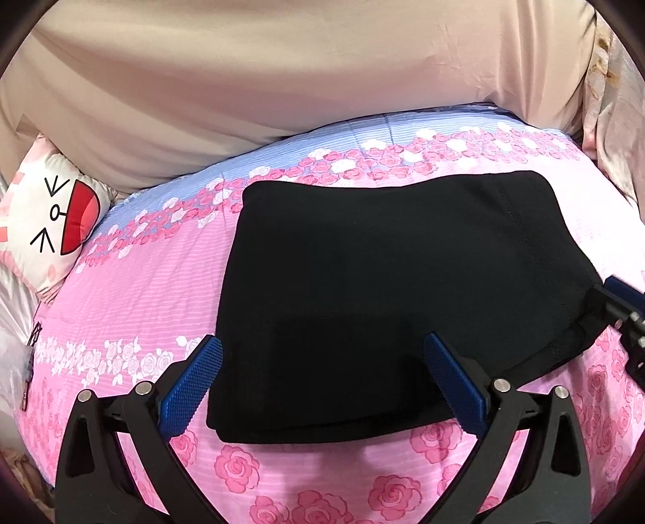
<question>How far off is the rose-print quilt near column 133, row 282 from whoever took this picture (inches)? Digits only.</question>
<answer>10.9</answer>
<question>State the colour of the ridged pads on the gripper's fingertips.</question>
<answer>The ridged pads are blue.</answer>
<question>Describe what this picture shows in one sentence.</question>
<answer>A folded black cloth lies on a pink floral bed cover, with black gripper jaws with blue pads in the foreground and a pillow with a cartoon face at the left.</answer>
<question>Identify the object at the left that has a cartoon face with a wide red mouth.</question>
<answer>It is a pillow.</answer>
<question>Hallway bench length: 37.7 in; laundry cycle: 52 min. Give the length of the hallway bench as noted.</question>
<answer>The hallway bench is noted as 37.7 in long.</answer>
